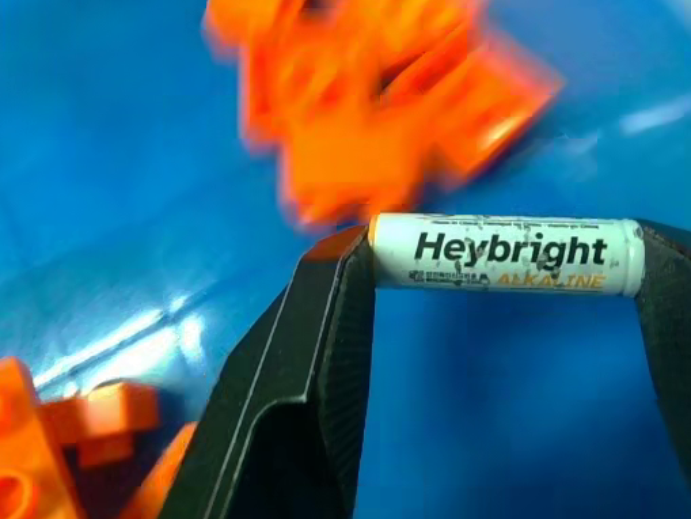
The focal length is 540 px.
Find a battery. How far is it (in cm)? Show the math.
Pixel: (470, 252)
Endpoints: (373, 251), (643, 257)
Span in the image = sqrt((643 - 373)^2 + (257 - 251)^2) = 270 px
Actual span: about 4.7 cm
Distance = focal length * actual span / span in the image = 540 * 4.7 / 270 = 9.4 cm
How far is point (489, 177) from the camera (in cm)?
14.1
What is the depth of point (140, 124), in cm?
14.5
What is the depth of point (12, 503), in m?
0.09
